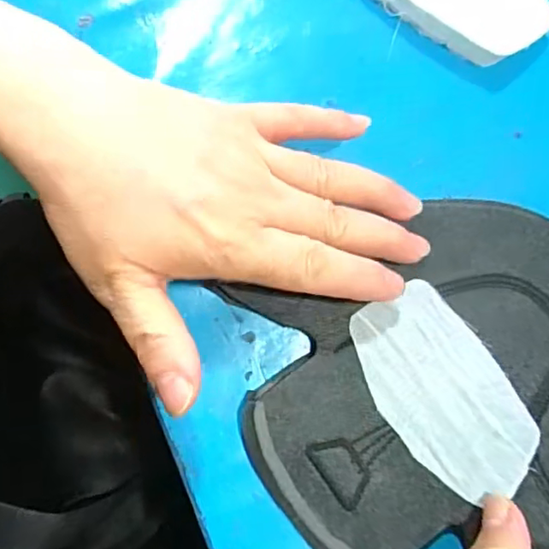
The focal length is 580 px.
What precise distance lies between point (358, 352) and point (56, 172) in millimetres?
144

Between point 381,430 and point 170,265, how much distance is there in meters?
0.11

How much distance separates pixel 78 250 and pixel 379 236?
12.1 cm

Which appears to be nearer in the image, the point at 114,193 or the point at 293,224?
the point at 114,193

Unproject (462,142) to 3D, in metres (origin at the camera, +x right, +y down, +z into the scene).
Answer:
(0.089, -0.063, 0.283)

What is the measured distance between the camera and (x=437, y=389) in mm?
255

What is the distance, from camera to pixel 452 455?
253mm

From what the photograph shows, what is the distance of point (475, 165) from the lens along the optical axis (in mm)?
281

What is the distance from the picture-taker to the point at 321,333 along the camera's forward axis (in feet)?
0.84

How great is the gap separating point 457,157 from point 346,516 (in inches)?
6.62

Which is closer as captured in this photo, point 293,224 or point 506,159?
point 293,224

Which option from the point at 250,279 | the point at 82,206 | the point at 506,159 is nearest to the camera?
the point at 82,206

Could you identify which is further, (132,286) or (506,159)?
(506,159)

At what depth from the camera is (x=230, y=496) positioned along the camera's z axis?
250mm

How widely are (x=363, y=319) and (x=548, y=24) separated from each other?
0.17 metres

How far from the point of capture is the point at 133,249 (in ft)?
0.67

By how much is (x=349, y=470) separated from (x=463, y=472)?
48 millimetres

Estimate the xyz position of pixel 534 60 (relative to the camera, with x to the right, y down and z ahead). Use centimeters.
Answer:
(12.6, -10.5, 29.0)

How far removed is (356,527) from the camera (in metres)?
0.24

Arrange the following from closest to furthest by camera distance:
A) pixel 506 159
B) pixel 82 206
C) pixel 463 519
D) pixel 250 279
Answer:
pixel 82 206 → pixel 250 279 → pixel 463 519 → pixel 506 159

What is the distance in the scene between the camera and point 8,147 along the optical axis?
0.20 metres

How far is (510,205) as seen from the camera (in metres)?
0.28

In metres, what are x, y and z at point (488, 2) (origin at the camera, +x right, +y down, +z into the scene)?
(0.101, -0.129, 0.279)
